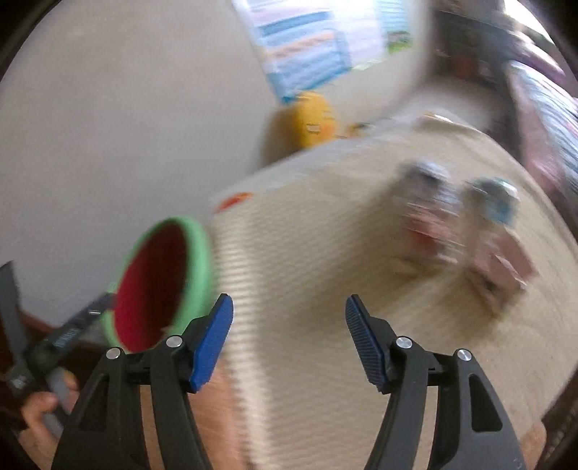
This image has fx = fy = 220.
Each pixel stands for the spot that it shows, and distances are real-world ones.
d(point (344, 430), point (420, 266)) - 168 millimetres.
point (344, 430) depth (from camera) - 149 millimetres.
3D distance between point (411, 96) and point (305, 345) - 1681 millimetres.
